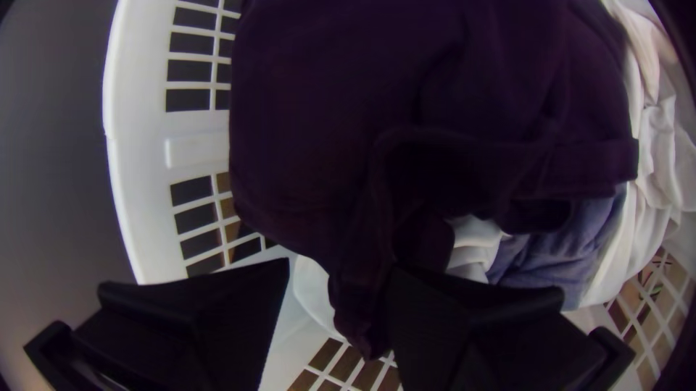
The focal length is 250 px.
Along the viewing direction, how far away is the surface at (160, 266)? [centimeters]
about 14.2 centimeters
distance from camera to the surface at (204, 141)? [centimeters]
about 15.2 centimeters
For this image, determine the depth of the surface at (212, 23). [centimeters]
about 12.5 centimeters
